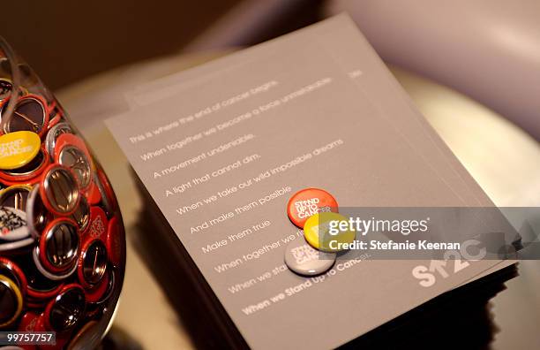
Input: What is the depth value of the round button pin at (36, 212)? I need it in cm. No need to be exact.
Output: 45 cm
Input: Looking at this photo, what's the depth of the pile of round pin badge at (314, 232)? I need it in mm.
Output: 512 mm
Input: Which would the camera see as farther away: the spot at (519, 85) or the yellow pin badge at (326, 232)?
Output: the spot at (519, 85)
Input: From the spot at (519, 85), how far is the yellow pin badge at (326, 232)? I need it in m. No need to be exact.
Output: 0.20 m
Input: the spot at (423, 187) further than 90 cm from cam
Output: no
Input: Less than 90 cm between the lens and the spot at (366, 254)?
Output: yes
